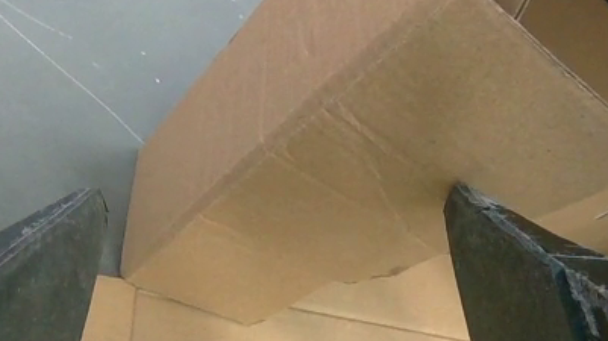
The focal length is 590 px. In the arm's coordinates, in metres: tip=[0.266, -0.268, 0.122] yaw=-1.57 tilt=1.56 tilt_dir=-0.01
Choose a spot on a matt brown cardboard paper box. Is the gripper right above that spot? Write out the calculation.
Matt brown cardboard paper box: pixel (431, 52)
Going straight down, the gripper lands at: (119, 333)
Error right in the picture ≈ 0.005 m
Error up in the picture ≈ 0.009 m
Picture right, in the arm's axes = (cos(yaw), sin(yaw)) = (cos(-1.57), sin(-1.57)) = (0.001, -1.000)
Picture up, in the arm's axes = (-sin(yaw), cos(yaw)) = (1.000, 0.001)
Move = error right × picture right + error up × picture up = 0.005 × (0.001, -1.000) + 0.009 × (1.000, 0.001) = (0.009, -0.005) m
Goal = tip + move = (0.266, -0.268) + (0.009, -0.005) = (0.275, -0.273) m
Length of the move = √(0.009² + (-0.005)²) = 0.010 m
Lined up (within 0.02 m)? 0.010 < 0.02, so yes
